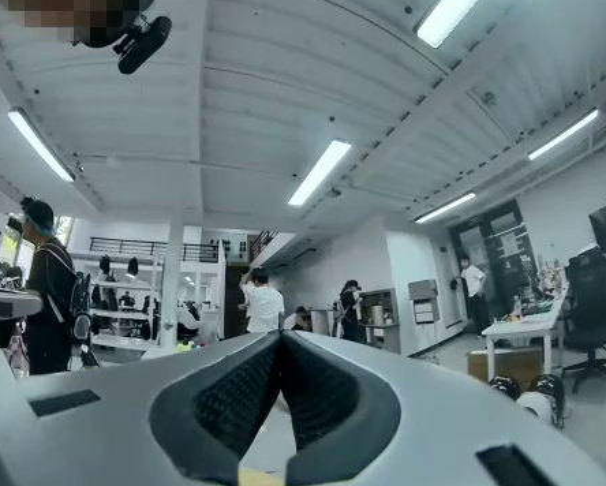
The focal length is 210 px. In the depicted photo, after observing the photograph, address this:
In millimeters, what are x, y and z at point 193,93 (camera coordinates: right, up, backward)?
(-813, 1134, -1202)

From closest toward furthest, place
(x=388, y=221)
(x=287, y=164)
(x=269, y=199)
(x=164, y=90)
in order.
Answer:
(x=164, y=90) → (x=287, y=164) → (x=269, y=199) → (x=388, y=221)

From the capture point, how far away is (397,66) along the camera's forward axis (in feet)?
4.24

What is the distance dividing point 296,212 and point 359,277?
5.984ft

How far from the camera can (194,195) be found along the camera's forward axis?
2.69 metres

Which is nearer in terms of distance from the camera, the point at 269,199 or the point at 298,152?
the point at 298,152

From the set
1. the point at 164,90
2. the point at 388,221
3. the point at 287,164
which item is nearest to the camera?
the point at 164,90

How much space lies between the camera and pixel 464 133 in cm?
200.9

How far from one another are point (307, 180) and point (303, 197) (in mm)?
326

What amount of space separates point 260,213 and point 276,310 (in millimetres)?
1965

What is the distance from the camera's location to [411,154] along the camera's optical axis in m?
2.42

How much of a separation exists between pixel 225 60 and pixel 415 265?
13.830ft

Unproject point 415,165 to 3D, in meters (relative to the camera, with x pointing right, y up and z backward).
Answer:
(1.615, 1.069, -2.655)

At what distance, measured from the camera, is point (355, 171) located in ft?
8.63

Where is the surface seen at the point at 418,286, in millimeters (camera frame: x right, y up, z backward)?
(1853, -697, -3108)

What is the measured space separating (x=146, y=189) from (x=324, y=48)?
288.3 centimetres

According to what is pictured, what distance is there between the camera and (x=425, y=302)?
9.831ft

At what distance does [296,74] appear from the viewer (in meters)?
1.34

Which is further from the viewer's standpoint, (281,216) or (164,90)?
(281,216)

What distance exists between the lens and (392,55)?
120.3 centimetres

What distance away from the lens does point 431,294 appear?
2938 mm

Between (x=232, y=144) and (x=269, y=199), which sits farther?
(x=269, y=199)

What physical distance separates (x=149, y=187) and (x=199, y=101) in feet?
6.11
